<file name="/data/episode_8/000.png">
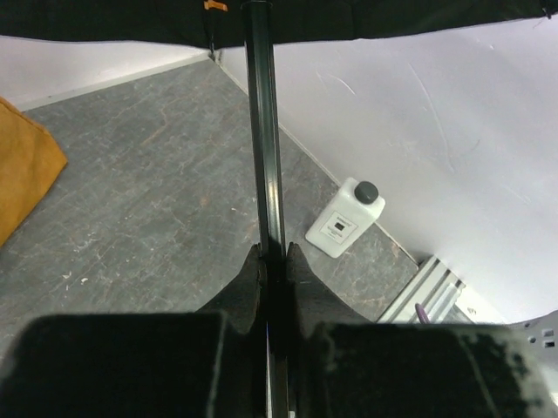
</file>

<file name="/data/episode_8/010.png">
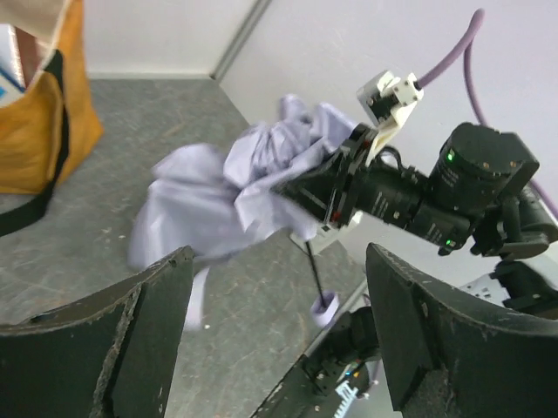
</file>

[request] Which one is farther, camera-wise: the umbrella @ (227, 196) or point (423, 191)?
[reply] The umbrella @ (227, 196).
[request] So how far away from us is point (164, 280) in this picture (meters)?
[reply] About 0.111 meters.
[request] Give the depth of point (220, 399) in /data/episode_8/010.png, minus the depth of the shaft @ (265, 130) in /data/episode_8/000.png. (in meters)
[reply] 0.415 meters.
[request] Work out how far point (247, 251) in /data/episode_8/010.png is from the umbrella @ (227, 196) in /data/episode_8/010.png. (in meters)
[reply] About 0.321 meters.
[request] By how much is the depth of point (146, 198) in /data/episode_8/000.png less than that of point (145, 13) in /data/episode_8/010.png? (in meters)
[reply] 0.092 meters.
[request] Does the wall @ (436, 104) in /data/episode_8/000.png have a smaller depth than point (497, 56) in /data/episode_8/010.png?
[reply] Yes.
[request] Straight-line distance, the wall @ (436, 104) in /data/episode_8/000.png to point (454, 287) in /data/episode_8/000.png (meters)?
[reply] About 0.370 meters.
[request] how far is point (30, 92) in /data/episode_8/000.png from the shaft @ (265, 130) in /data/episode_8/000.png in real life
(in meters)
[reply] About 0.736 meters.
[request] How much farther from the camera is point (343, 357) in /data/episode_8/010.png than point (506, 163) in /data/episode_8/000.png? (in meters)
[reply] 0.105 meters.
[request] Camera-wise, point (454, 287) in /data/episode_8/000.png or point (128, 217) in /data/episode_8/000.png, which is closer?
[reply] Point (128, 217) in /data/episode_8/000.png.
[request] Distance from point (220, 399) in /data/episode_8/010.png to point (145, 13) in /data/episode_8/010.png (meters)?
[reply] About 0.737 meters.
